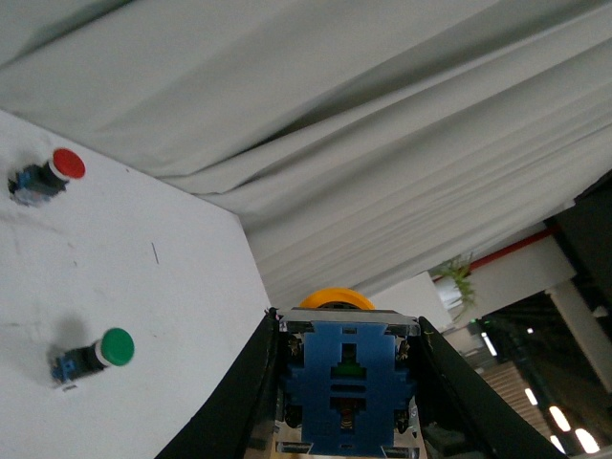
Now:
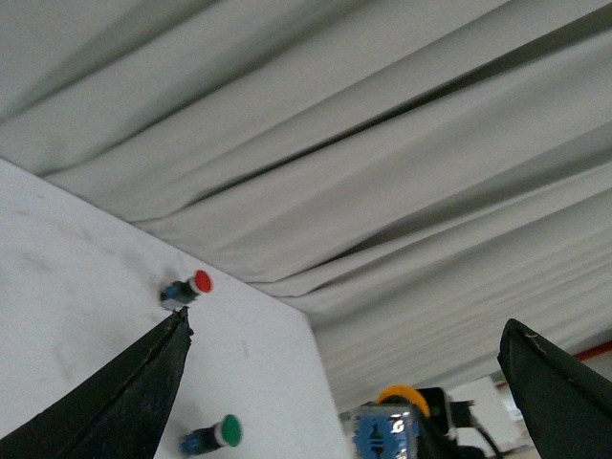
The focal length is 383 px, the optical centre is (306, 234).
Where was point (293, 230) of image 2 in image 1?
[200, 102]
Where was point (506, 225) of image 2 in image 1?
[456, 101]
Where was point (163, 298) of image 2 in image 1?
[13, 189]
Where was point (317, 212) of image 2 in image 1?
[229, 75]
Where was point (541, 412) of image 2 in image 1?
on the gripper
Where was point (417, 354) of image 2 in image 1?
[358, 253]
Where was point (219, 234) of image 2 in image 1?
[95, 104]
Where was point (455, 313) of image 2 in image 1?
[397, 208]
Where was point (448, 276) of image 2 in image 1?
[390, 167]
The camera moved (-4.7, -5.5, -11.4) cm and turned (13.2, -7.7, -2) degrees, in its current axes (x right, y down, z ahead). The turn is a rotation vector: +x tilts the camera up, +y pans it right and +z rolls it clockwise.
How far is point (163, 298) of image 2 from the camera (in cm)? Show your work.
Match in image 1: (13, 189)
Lens distortion: small
Without the rotation = (13, 189) rotated by (-13.2, 7.7, 2) degrees = (88, 269)
Parallax in x = 88 - 163 = -75 px
Pixels from centre = 88 - 306 = -218 px
Depth = (focal length * move right - pixels from centre * move ahead) / parallax = (383 * (-4.7) - (-218) * (-11.4)) / (-75) = (-1800.1 - 2485.2) / (-75) = -4285.3 / (-75) = 57.1 cm
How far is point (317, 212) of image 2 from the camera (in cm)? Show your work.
Match in image 1: (229, 75)
Lens distortion: small
Without the rotation = (229, 75) rotated by (-13.2, 7.7, 2) degrees = (288, 171)
Parallax in y = 171 - 212 = -41 px
Pixels from centre = 171 - 234 = -63 px
Depth = (focal length * move down - pixels from centre * move ahead) / parallax = (383 * (-5.5) - (-63) * (-11.4)) / (-41) = (-2106.5 - 718.2) / (-41) = -2824.7 / (-41) = 68.9 cm
